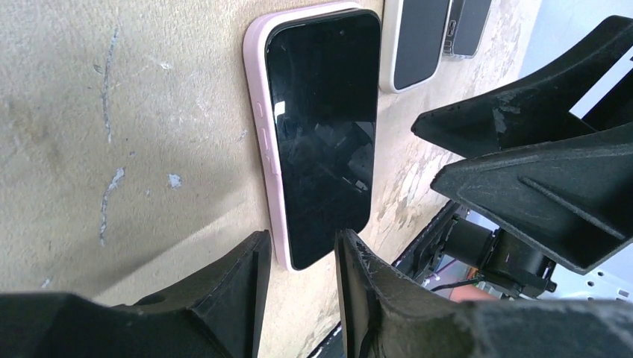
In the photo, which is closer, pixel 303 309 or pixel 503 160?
pixel 503 160

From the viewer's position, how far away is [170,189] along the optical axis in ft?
0.428

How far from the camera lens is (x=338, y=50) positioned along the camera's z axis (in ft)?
0.509

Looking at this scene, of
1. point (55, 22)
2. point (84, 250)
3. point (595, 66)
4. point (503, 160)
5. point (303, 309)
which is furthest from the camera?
point (303, 309)

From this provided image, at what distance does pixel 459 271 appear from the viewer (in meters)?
0.524

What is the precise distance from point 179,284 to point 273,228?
0.333 feet

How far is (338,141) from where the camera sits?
18.3 cm

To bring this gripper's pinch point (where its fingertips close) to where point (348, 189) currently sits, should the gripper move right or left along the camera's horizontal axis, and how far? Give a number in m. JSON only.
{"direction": "right", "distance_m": 0.025}

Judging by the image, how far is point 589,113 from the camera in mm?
182

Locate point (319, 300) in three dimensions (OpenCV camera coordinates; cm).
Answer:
(-0.1, 10.2, 27.5)

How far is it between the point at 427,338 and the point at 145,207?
4.67 inches

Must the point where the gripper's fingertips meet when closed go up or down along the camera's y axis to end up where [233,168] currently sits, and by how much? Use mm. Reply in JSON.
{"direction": "up", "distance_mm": 31}

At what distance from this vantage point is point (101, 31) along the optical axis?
9.4 centimetres

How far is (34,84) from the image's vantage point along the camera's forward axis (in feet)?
0.287

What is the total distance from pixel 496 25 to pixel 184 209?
410 millimetres

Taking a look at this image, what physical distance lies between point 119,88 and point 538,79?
20.4cm

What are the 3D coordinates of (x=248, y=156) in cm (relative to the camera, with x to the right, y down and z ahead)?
(-3.5, -1.2, 15.6)

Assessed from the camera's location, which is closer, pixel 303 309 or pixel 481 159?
pixel 481 159

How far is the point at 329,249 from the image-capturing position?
0.731 ft

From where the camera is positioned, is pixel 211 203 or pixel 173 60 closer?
pixel 173 60

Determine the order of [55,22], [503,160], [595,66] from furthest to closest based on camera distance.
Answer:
[595,66] > [503,160] > [55,22]

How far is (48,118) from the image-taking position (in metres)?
0.092

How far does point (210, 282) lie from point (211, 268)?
11mm

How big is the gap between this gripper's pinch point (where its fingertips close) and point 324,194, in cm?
4.8

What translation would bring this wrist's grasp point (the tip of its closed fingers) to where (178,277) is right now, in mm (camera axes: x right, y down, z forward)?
(-59, 20, 2)

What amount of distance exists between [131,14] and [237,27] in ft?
0.130

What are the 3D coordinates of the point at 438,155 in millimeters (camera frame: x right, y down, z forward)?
(139, -32, 380)
